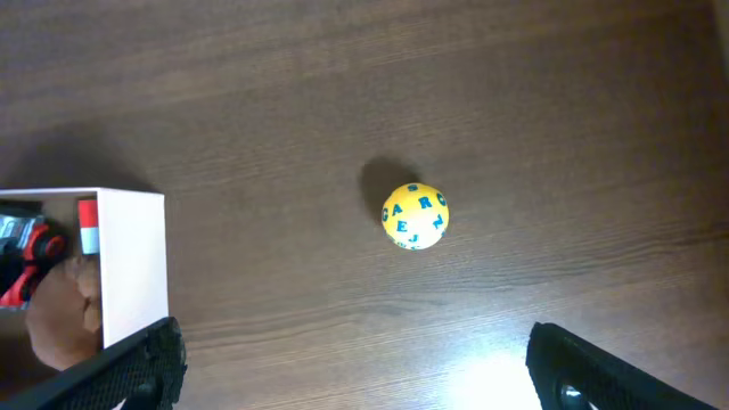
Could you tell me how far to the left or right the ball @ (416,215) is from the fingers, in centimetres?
right by 4.9 cm

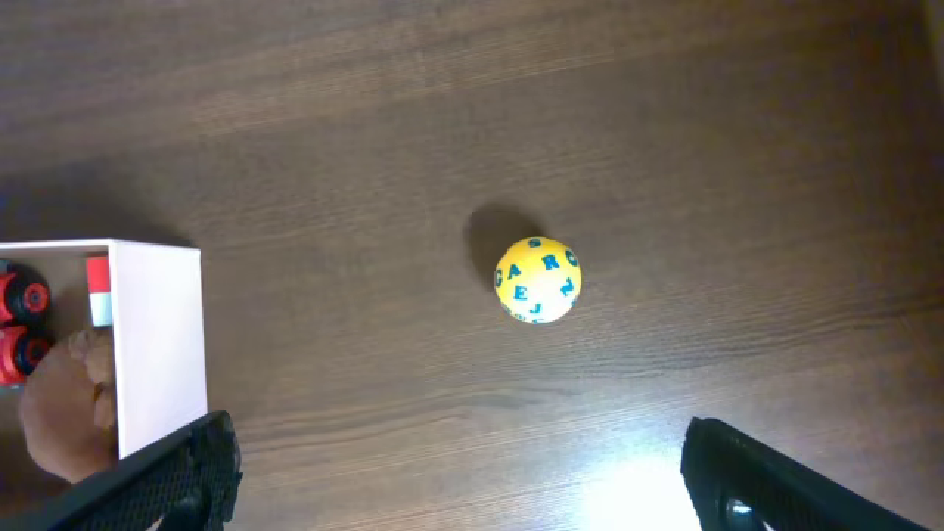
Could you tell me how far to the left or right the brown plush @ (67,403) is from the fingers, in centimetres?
left by 27.3 cm

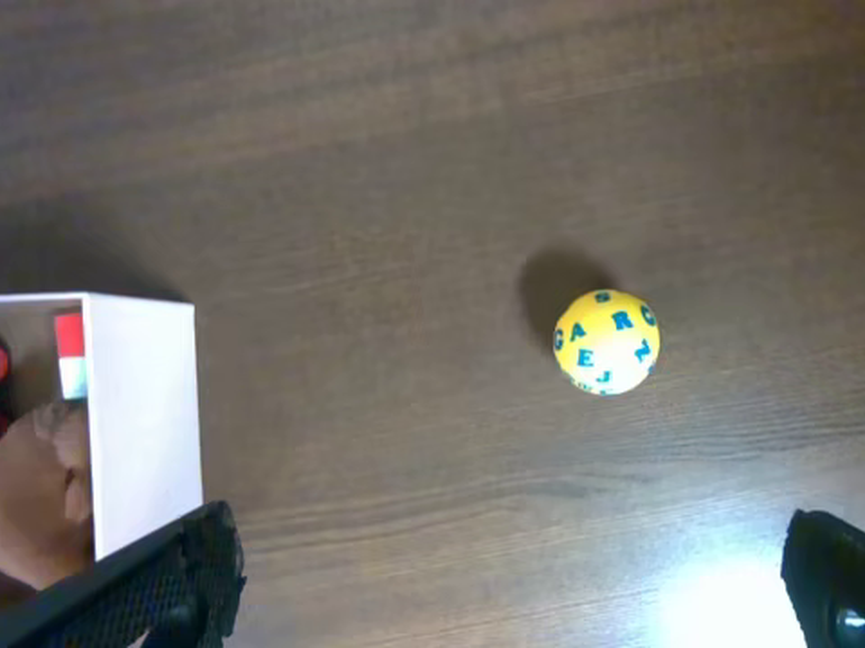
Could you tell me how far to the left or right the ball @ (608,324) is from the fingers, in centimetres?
right by 4.9 cm

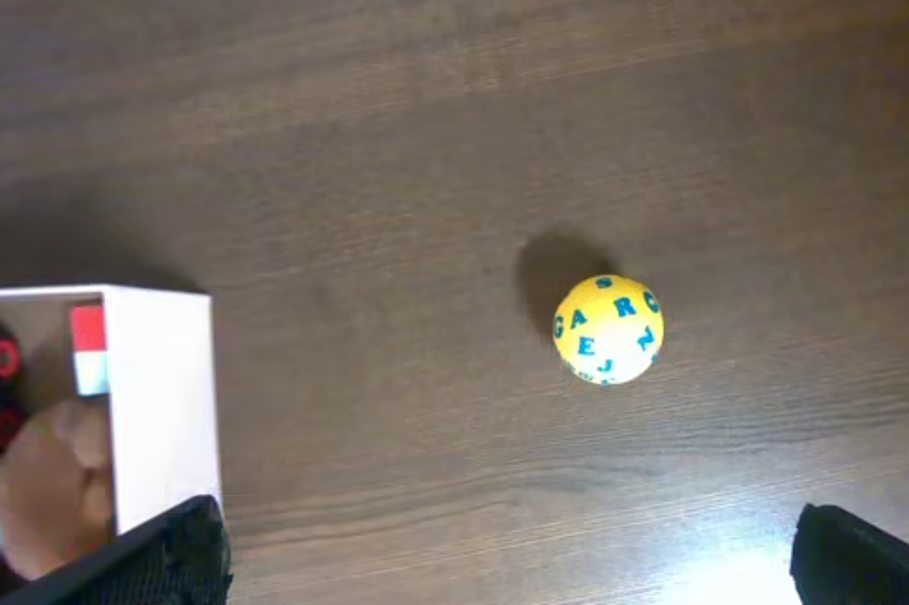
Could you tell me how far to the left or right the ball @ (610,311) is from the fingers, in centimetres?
right by 4.9 cm

